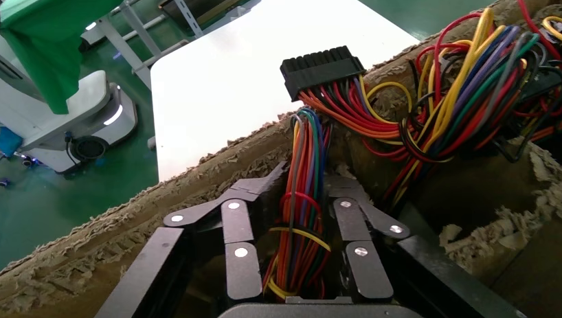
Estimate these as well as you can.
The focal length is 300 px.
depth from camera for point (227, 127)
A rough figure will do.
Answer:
62 cm
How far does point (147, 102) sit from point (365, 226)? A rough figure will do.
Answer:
218 cm
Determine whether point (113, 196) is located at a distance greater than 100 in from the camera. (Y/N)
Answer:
N
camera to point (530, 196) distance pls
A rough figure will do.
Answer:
14 cm
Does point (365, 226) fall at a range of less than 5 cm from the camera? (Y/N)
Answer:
N
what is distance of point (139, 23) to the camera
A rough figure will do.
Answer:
206 cm
